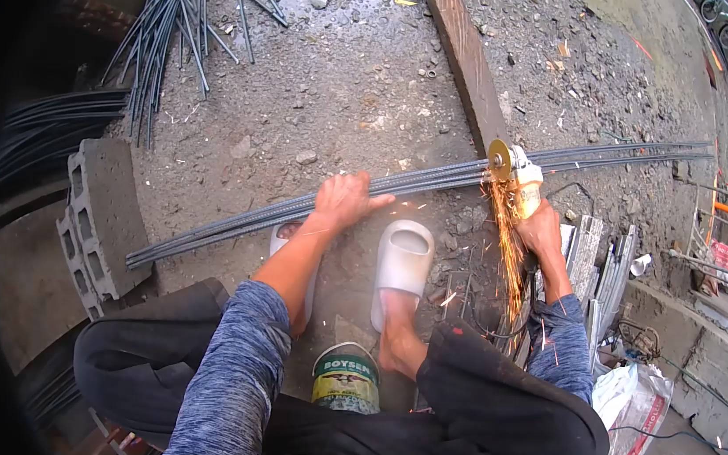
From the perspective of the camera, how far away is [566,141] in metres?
0.573

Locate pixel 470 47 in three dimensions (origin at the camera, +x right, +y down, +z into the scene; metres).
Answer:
(0.218, -0.400, 0.464)

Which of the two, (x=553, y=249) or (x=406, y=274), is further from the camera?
(x=406, y=274)

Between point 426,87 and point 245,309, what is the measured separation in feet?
1.812

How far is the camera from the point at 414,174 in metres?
0.543

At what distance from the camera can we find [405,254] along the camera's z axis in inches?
21.64

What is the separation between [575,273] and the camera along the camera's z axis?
56.3cm

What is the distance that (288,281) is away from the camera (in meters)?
0.335

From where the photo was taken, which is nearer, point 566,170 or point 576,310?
point 576,310

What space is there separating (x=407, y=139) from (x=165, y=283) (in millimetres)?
747

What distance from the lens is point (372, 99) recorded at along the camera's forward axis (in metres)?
0.545

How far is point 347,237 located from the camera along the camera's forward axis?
59.4 centimetres

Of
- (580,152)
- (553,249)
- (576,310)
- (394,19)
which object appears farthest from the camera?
(580,152)

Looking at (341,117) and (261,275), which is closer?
(261,275)

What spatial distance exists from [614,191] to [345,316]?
92.9 cm

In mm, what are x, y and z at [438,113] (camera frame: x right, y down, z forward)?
(158, -253, 543)

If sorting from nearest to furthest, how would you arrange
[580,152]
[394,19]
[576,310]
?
[576,310]
[394,19]
[580,152]

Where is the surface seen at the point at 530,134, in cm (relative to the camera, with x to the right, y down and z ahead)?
(41.7, -24.7, 57.2)

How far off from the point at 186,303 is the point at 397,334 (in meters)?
0.381

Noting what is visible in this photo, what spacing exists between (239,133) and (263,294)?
0.418m

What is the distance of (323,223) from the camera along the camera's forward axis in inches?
17.19

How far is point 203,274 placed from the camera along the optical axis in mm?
612

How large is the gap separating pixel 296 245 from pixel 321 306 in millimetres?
296
